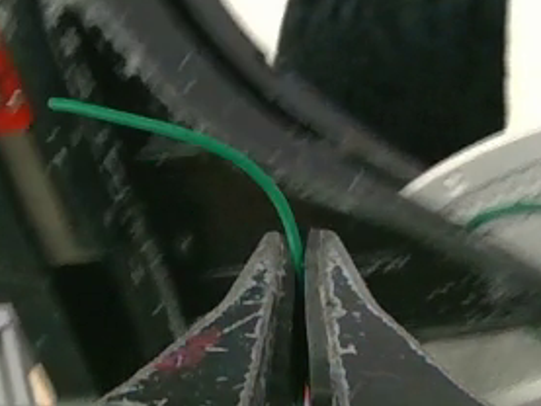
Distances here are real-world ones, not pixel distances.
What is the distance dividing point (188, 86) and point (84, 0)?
2.4cm

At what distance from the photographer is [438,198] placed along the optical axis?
0.177 m

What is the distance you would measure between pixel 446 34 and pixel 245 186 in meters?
0.329

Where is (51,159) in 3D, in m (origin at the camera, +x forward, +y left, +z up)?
(0.144, 0.036, 0.008)

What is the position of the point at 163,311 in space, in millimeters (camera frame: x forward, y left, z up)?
(171, 21, -21)

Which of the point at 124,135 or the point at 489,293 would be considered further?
the point at 489,293

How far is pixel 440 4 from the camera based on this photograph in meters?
0.464

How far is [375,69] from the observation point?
0.486 metres

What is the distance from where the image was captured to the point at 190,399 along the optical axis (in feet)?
0.264

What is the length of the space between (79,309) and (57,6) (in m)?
0.058

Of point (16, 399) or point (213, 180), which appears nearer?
point (213, 180)

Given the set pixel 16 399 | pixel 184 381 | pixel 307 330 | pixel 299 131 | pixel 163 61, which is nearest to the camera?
pixel 184 381

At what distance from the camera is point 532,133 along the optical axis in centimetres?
16.6

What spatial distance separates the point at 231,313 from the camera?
0.106 m

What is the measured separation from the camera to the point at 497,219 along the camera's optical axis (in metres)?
0.178

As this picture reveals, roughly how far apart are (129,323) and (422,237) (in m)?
0.062

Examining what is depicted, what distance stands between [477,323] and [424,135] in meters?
0.305

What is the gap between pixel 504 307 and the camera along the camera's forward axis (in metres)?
0.182

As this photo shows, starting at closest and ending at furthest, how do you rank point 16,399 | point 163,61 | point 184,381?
point 184,381, point 163,61, point 16,399

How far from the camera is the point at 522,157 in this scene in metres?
0.169

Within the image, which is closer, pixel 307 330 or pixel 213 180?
pixel 307 330

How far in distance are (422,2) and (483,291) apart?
0.323 meters

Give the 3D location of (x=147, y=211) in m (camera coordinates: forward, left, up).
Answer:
(0.162, 0.023, -0.001)
